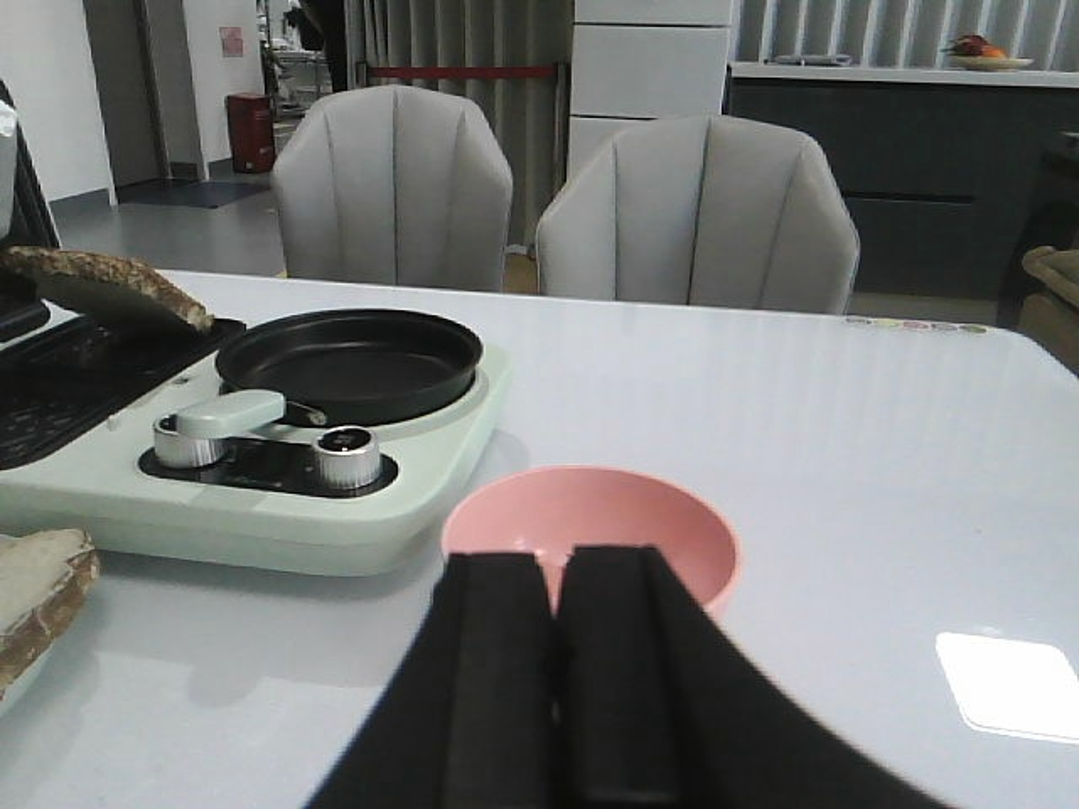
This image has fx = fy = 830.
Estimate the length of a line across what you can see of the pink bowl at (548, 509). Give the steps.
Physical size ≈ 13.0 cm
Edge pixels: (446, 526), (737, 547)
Size in pixels = √((737 - 446)² + (547 - 526)²) = 292 px
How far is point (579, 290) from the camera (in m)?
1.30
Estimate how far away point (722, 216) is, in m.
1.30
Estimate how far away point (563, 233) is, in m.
1.28
